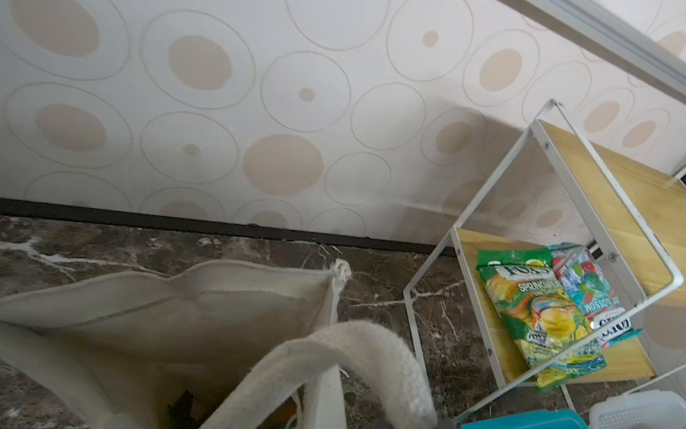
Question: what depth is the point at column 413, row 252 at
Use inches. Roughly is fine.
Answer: 26 in

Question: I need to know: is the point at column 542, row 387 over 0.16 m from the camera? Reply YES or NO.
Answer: YES

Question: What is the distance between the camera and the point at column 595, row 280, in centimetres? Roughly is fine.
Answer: 47 cm

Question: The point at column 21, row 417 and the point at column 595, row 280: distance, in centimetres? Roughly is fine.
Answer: 64 cm

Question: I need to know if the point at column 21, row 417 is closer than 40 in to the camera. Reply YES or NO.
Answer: YES

